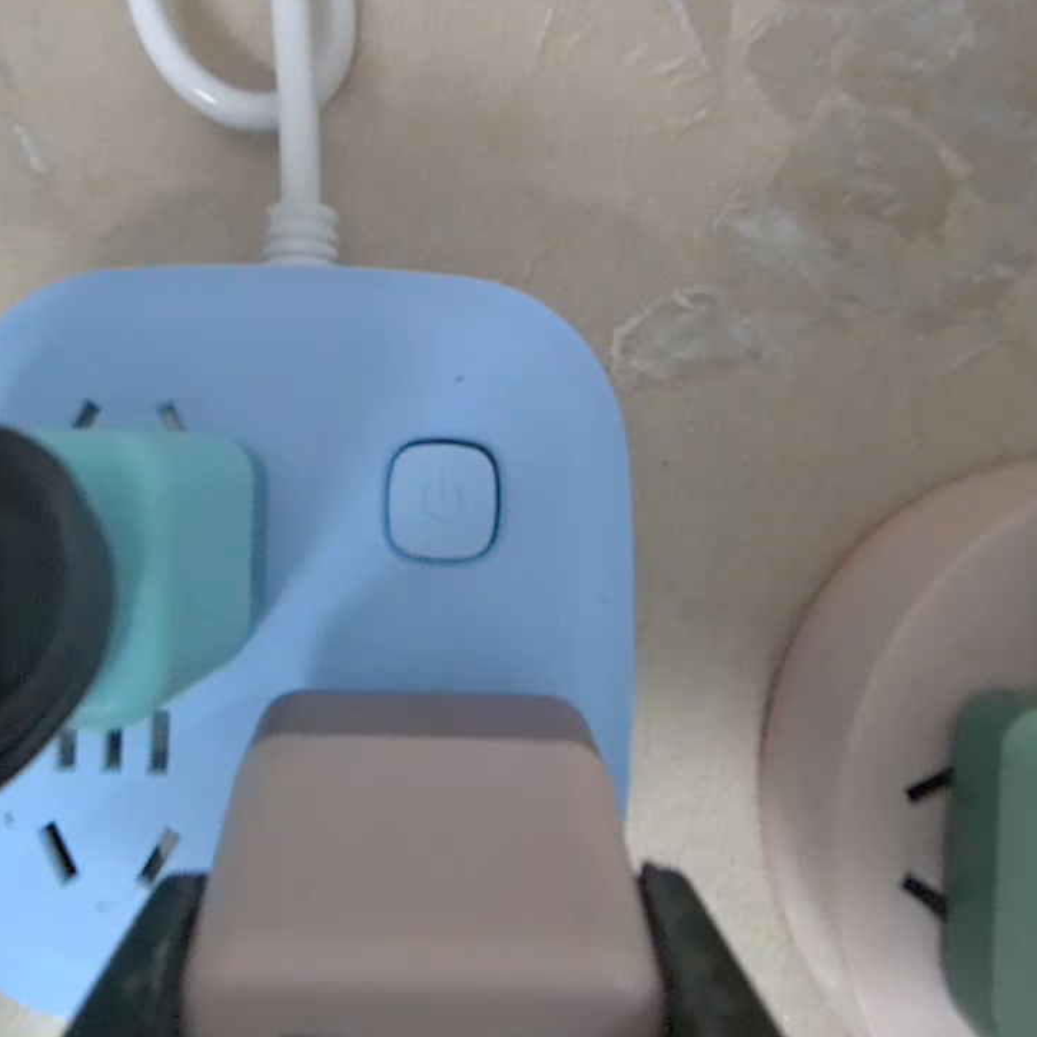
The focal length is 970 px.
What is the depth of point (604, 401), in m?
0.12
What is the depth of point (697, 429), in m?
0.16
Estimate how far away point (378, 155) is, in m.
0.17
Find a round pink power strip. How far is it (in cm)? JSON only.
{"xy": [857, 740], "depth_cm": 13.0}
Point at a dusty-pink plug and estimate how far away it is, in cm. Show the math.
Position in the image: (418, 979)
Edge pixels: (186, 959), (656, 973)
Span in pixels = sqrt((656 - 186)**2 + (973 - 959)**2) = 470 px
Physical span ~ 3.7 cm
Depth = focal length * physical span / span in pixels = 970 * 3.7 / 470 = 7.6 cm
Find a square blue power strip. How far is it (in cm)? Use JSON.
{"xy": [528, 382], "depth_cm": 12.2}
